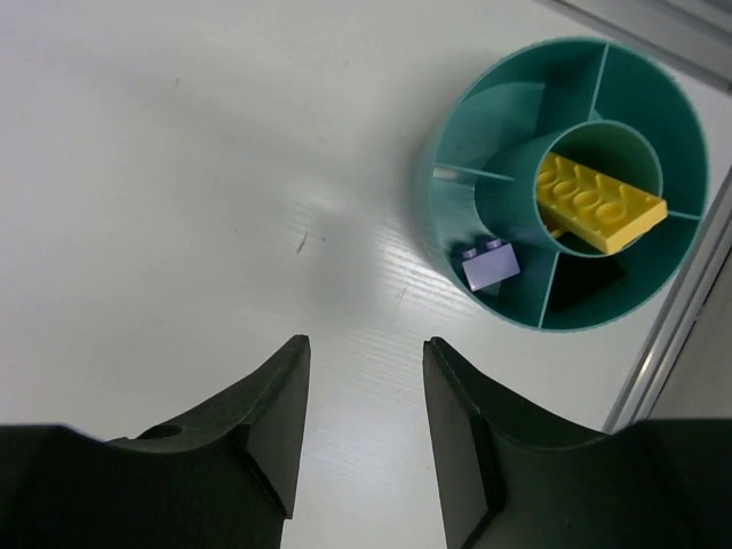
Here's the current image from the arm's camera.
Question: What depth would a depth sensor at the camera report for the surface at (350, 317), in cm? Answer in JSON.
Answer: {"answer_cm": 32.7}

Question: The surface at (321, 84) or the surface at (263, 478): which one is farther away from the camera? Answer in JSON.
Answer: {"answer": "surface at (321, 84)"}

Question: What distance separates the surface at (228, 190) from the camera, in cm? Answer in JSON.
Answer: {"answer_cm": 30.7}

